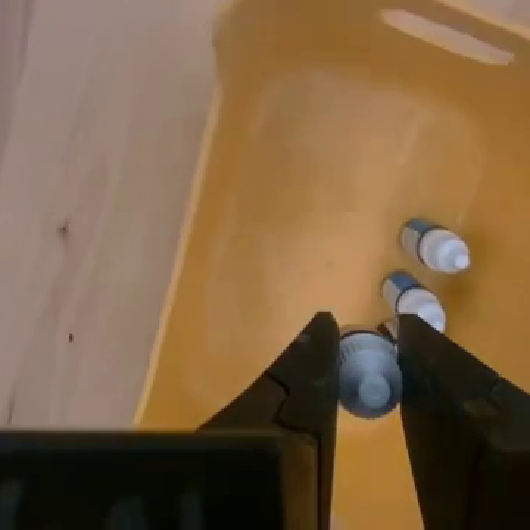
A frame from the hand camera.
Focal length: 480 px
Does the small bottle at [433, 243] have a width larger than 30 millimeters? No
